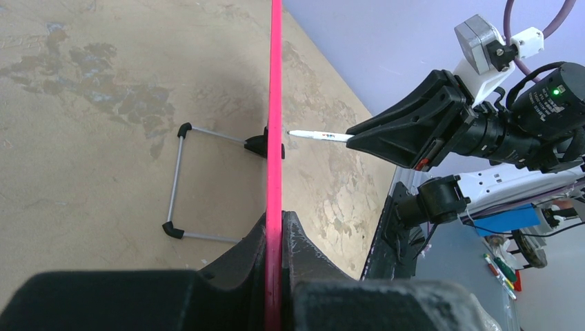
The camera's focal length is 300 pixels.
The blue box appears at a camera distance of 31 inches.
